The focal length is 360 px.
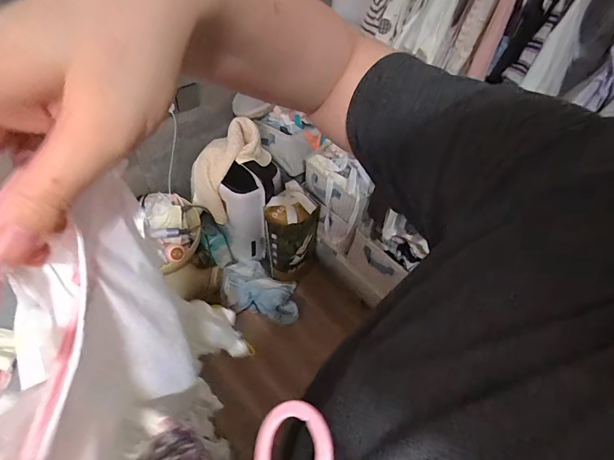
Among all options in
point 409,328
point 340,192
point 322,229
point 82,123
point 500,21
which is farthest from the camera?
point 322,229

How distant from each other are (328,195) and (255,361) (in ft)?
2.381

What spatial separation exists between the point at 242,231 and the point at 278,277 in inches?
10.33

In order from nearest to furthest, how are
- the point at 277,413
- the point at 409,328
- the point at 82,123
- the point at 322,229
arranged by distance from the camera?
the point at 82,123
the point at 277,413
the point at 409,328
the point at 322,229

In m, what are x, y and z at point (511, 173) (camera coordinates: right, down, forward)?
(0.129, -0.035, 0.234)

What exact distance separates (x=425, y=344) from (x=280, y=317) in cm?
129.7

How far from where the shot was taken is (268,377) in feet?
4.655

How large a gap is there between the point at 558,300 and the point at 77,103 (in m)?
0.246

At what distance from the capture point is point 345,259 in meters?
1.464

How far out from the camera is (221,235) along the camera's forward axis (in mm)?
1481

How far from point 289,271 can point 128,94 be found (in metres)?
1.416

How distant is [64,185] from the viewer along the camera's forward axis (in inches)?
4.93

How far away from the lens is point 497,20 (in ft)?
2.436

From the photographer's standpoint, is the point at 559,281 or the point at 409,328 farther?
the point at 409,328

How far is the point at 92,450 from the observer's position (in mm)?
197

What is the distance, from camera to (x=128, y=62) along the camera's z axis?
12.6cm

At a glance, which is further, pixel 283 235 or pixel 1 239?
pixel 283 235

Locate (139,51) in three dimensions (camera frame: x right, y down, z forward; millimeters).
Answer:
(-62, -66, 130)

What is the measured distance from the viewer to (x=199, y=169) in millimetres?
1331

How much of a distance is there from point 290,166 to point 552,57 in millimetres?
881

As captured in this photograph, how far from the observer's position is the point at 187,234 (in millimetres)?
1372

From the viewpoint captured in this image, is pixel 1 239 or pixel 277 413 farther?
pixel 277 413

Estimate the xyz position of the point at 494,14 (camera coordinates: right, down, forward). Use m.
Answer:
(0.371, -0.430, 0.734)
